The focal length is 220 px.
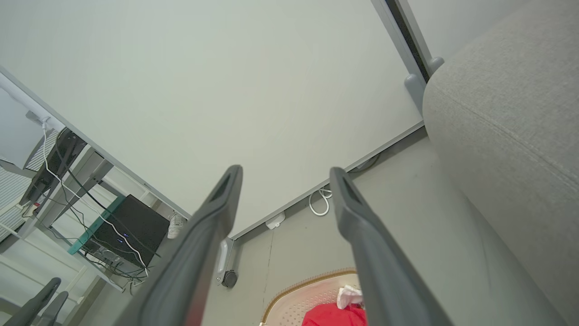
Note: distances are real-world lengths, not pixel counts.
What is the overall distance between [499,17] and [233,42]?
735 millimetres

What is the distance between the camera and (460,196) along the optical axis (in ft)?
1.840

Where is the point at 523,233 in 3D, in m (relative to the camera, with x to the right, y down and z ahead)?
(0.269, 0.083, 0.240)

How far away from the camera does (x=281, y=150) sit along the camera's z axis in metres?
0.788

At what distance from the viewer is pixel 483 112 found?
0.272m

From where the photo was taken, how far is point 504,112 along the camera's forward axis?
0.245m

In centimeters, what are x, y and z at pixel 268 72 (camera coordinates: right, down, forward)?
(-6.0, -26.3, 65.2)

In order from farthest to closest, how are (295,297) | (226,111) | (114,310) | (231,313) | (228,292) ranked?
(114,310) > (228,292) > (231,313) > (226,111) > (295,297)

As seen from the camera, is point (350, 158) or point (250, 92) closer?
point (250, 92)

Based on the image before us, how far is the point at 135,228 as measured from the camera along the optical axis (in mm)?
1887

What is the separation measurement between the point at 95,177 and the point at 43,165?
0.213 m

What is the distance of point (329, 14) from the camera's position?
1.889 feet

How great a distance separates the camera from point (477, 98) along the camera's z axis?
288mm

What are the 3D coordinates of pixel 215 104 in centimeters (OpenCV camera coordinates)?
(-23.2, -18.1, 70.3)

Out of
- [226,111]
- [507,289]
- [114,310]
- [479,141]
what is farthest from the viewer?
[114,310]

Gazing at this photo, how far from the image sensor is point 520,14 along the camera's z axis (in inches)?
12.76

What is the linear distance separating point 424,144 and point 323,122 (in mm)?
367

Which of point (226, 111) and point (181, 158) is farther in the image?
point (181, 158)

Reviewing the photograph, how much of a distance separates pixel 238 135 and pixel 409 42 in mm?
589

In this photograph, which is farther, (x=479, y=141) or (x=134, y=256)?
(x=134, y=256)

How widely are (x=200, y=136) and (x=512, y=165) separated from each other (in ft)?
2.512

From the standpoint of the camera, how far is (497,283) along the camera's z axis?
15.72 inches

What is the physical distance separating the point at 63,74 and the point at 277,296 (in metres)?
0.909
